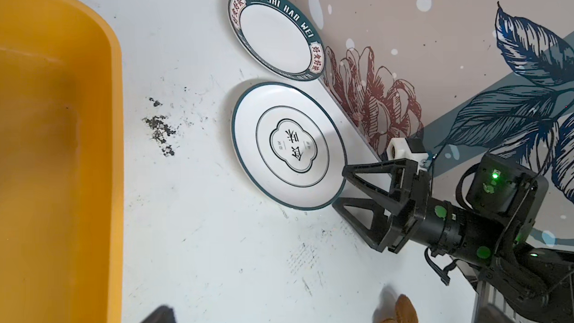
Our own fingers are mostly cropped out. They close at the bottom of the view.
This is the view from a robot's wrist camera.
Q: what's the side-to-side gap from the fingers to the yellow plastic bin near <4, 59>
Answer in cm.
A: 27.0 cm to the left
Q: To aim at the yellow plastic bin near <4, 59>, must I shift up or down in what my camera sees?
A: up
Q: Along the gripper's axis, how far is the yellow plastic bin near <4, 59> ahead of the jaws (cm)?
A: approx. 20.6 cm
